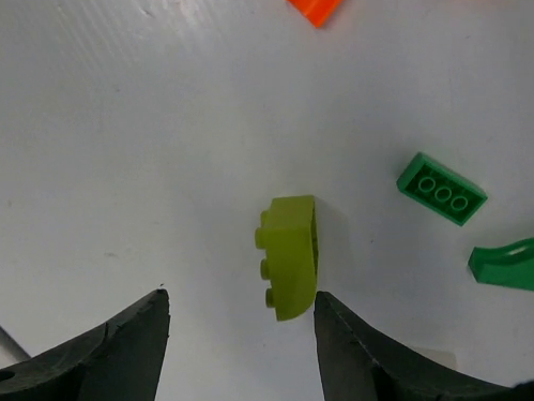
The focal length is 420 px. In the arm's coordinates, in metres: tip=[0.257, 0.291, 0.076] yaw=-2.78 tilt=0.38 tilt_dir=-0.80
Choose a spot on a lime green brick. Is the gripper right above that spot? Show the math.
Lime green brick: at (291, 257)
Where the gripper would land: (255, 252)
Gap right in the picture ~ 0.016 m
Gap up in the picture ~ -0.001 m
Picture right, in the arm's axes = (cos(yaw), sin(yaw)) = (cos(-2.78), sin(-2.78)) = (-0.935, -0.354)
Picture up, in the arm's axes = (-sin(yaw), cos(yaw)) = (0.354, -0.935)
Move = gap right * picture right + gap up * picture up = 0.016 * (-0.935, -0.354) + (-0.001) * (0.354, -0.935) = (-0.015, -0.005) m
Target = tip + move = (0.257, 0.291) + (-0.015, -0.005) = (0.242, 0.286) m
Distance to move = sqrt((-0.015)**2 + (-0.005)**2) = 0.016 m
Lined up (within 0.02 m)? 0.016 < 0.02, so yes
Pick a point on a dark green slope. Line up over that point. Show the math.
Dark green slope: at (519, 265)
Where the gripper would land: (255, 252)
Gap right in the picture ~ 0.111 m
Gap up in the picture ~ -0.006 m
Picture right, in the arm's axes = (cos(yaw), sin(yaw)) = (cos(-2.78), sin(-2.78)) = (-0.935, -0.354)
Picture up, in the arm's axes = (-sin(yaw), cos(yaw)) = (0.354, -0.935)
Move = gap right * picture right + gap up * picture up = 0.111 * (-0.935, -0.354) + (-0.006) * (0.354, -0.935) = (-0.106, -0.034) m
Target = tip + move = (0.257, 0.291) + (-0.106, -0.034) = (0.151, 0.257) m
Distance to move = sqrt((-0.106)**2 + (-0.034)**2) = 0.111 m
Lined up already (within 0.02 m)? 0.111 >= 0.02, so no
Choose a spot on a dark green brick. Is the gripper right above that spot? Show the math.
Dark green brick: at (442, 189)
Where the gripper would land: (255, 252)
Gap right in the picture ~ 0.074 m
Gap up in the picture ~ 0.026 m
Picture right, in the arm's axes = (cos(yaw), sin(yaw)) = (cos(-2.78), sin(-2.78)) = (-0.935, -0.354)
Picture up, in the arm's axes = (-sin(yaw), cos(yaw)) = (0.354, -0.935)
Move = gap right * picture right + gap up * picture up = 0.074 * (-0.935, -0.354) + 0.026 * (0.354, -0.935) = (-0.060, -0.051) m
Target = tip + move = (0.257, 0.291) + (-0.060, -0.051) = (0.197, 0.240) m
Distance to move = sqrt((-0.060)**2 + (-0.051)**2) = 0.079 m
Lined up (within 0.02 m)? 0.079 >= 0.02, so no
